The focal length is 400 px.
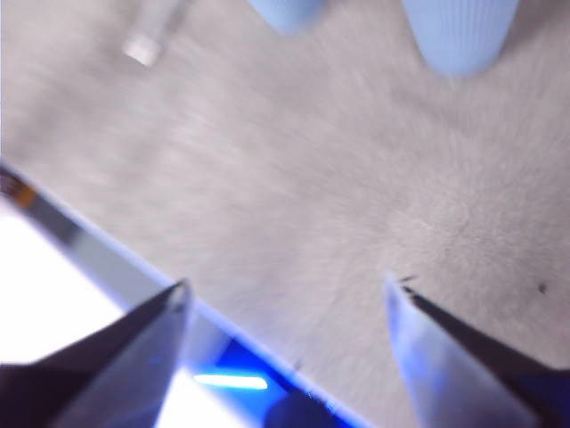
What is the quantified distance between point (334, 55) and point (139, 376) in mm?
314

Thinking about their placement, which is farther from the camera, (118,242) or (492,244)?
(118,242)

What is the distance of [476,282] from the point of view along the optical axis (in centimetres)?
25.3

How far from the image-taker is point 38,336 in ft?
1.26

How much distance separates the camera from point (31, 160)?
1.472 ft

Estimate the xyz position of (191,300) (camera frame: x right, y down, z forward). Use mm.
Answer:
(-27, 24, 108)

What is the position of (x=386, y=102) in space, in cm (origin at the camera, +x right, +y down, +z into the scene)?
(7.2, -8.4, 30.6)

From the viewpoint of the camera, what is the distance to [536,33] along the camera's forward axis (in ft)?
0.90

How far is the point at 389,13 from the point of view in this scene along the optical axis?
323 millimetres

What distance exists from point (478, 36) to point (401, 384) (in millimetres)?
202

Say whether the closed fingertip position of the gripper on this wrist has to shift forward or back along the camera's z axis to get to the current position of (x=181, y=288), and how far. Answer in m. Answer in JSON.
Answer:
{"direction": "back", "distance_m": 0.028}

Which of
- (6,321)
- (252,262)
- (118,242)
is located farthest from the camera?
(6,321)

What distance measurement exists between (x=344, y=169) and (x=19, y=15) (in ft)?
1.72

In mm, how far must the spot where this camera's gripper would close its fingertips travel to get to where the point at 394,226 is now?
164

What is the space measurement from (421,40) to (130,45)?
0.31 metres

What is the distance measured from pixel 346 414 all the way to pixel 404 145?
0.19 m

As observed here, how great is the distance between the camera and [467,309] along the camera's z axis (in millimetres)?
251

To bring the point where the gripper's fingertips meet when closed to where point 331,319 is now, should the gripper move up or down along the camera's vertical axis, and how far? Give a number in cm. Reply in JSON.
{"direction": "down", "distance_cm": 4.9}

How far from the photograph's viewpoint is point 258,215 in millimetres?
324

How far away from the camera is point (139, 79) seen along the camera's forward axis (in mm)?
416

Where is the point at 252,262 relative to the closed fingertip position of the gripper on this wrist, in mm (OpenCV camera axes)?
(-31, 14, 182)

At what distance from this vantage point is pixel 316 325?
0.931ft

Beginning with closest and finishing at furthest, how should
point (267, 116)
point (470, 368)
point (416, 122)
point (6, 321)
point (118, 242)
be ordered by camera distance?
point (470, 368), point (416, 122), point (267, 116), point (118, 242), point (6, 321)

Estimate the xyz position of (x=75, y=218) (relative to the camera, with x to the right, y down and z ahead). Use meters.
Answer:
(-0.216, 0.005, 0.402)

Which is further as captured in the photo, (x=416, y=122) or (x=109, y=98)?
(x=109, y=98)

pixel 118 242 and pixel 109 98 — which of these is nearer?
pixel 118 242

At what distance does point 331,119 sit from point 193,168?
13.1cm
